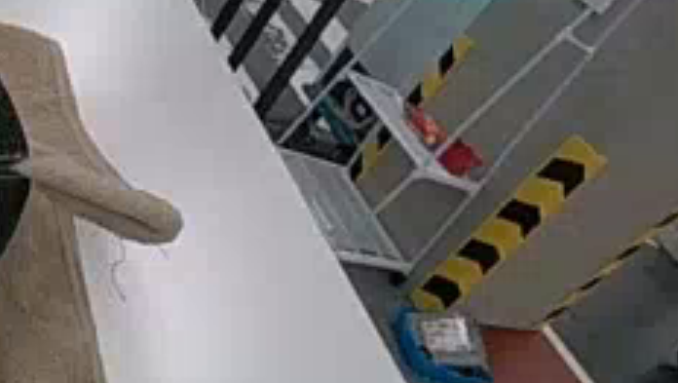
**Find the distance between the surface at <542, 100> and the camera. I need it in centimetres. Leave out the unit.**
220.0

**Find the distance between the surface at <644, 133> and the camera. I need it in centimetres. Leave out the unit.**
208.6

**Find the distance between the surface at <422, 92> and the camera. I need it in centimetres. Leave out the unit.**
256.7

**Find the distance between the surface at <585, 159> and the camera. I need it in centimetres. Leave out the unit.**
207.1

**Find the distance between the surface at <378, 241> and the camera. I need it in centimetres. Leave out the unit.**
239.6

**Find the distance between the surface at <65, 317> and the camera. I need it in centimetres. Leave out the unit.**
29.9

